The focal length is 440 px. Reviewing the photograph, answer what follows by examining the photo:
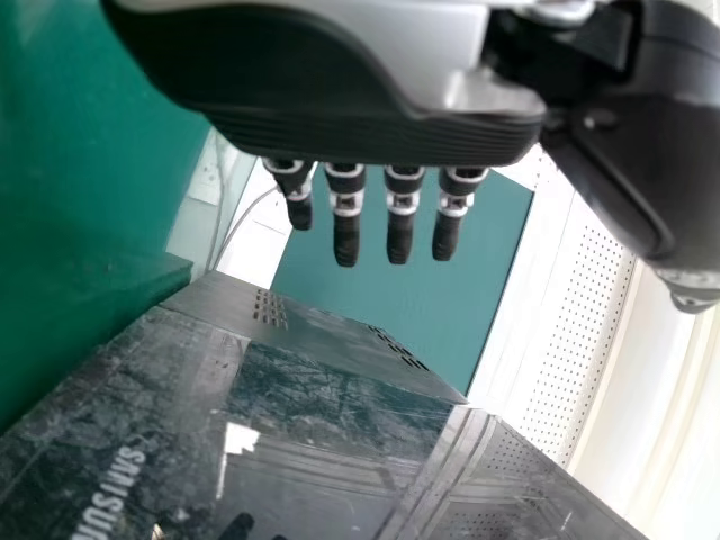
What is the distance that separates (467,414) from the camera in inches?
11.88

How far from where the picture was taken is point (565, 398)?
3.205 feet

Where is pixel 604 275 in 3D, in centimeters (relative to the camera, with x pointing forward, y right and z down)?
(98.8, 56.6, 4.6)

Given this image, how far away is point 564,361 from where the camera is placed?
96.4 centimetres

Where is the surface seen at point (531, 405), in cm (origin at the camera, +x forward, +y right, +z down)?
(94.4, 36.7, 34.5)

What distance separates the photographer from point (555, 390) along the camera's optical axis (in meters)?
0.963

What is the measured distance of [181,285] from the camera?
0.422 metres

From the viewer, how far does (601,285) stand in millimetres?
987

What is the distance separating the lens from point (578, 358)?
97.9cm

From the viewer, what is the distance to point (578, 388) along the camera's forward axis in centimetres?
99.2

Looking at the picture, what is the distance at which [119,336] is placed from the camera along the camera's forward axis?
0.678 ft
